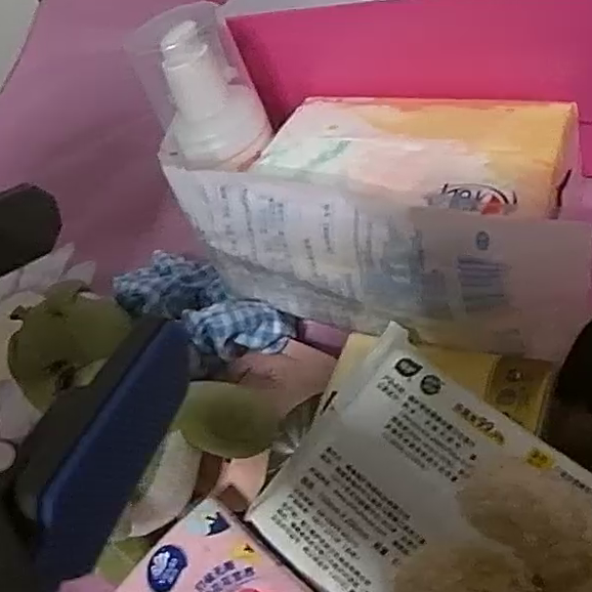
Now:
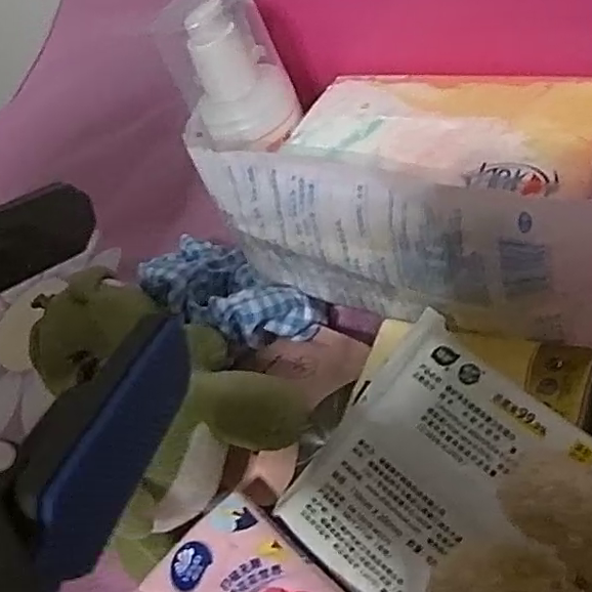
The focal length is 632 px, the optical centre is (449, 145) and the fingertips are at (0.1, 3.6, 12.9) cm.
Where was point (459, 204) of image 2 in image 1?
[421, 223]
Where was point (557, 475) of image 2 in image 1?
[513, 478]
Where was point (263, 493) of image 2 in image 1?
[236, 499]
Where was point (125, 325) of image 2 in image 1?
[111, 335]
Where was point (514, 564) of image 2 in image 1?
[475, 564]
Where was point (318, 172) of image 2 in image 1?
[287, 191]
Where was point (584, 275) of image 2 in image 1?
[540, 291]
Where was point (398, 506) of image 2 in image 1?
[364, 510]
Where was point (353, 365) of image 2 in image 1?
[321, 376]
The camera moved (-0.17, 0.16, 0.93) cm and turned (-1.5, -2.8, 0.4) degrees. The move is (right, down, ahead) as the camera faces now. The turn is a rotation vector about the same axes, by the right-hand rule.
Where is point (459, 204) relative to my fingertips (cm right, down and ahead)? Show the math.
Match in image 1: (421, 223)
Lens distortion: small
Corrected for the turn = (421, 223) rotated by (1.5, 2.8, -0.4) degrees = (452, 206)
Disparity in x = 452 - 459 = -7 px, too small to triangulate
Depth ≈ 16.3 cm
Right of the camera = (x - centre x) · depth / focal length = (459 - 449) · 16.3 / 632 = 0.3 cm
Down from the camera = (y - centre y) · depth / focal length = (204 - 145) · 16.3 / 632 = 1.5 cm
From the fingertips = (right, down, depth) - fingertips = (0.3, 1.5, 16.3) - (0.1, 3.6, 12.9) = (0.2, -2.1, 3.4) cm
Between the fingers? no
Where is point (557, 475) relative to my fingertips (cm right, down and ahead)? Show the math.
Match in image 1: (513, 478)
Lens distortion: noticeable, but triangulation still works here
Corrected for the turn = (513, 478) rotated by (1.5, 2.8, -0.4) degrees = (546, 459)
Disparity in y = 459 - 475 = -16 px
Pixels from centre = 459 - 145 = 314 px
Depth = (focal length · move down - pixels from centre · move ahead) / disparity = (632 · 0.16 - 314 · 0.93) / (-16) = (101.12 - 292.02) / (-16) = -190.9 / (-16) = 11.9 cm
Right of the camera ≈ 2.3 cm
Down from the camera ≈ 7.0 cm
From the fingertips = (right, down, depth) - fingertips = (2.3, 7.0, 11.9) - (0.1, 3.6, 12.9) = (2.2, 3.4, -1.0) cm
Between the fingers? no
